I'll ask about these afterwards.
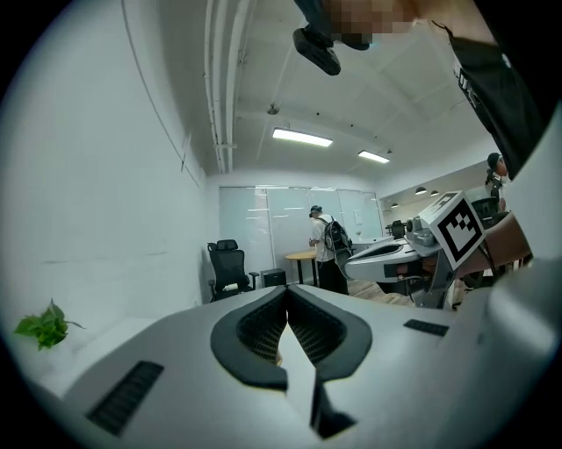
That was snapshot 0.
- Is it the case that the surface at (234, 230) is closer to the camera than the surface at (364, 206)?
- Yep.
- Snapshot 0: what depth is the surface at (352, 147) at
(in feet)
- Roughly 10.7 ft.
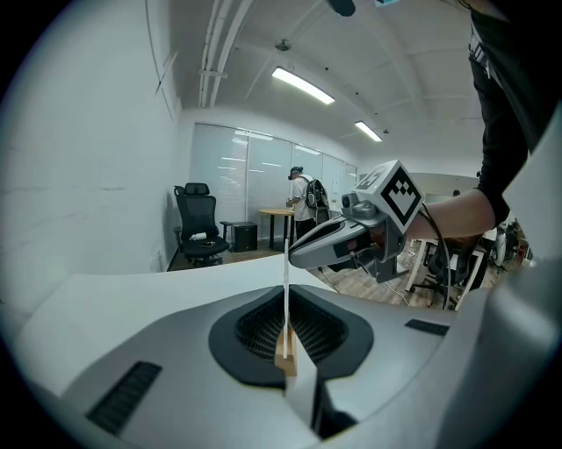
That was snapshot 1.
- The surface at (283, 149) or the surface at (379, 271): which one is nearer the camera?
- The surface at (379, 271).
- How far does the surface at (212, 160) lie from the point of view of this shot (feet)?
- Roughly 6.8 ft.
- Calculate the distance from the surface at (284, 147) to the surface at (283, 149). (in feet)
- Roughly 0.2 ft.
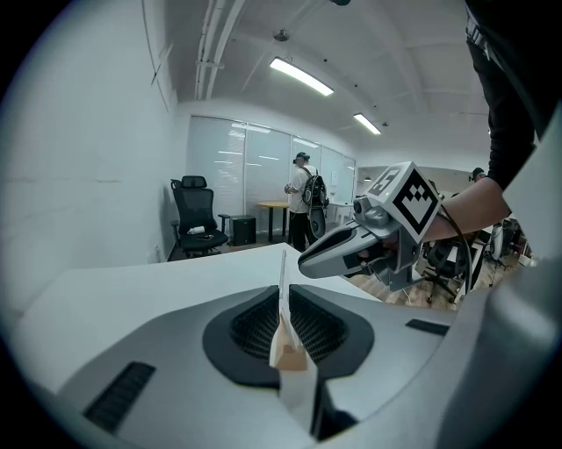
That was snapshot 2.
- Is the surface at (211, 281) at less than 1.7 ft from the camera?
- Yep.
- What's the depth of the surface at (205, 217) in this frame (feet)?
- Roughly 5.1 ft.
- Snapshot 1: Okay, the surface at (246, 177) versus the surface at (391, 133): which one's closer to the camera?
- The surface at (246, 177).
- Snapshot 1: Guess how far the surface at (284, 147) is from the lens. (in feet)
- Roughly 9.0 ft.
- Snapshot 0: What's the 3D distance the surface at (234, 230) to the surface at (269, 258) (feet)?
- Roughly 3.0 ft.
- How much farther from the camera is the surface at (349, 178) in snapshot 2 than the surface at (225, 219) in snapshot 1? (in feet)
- 6.1 ft.
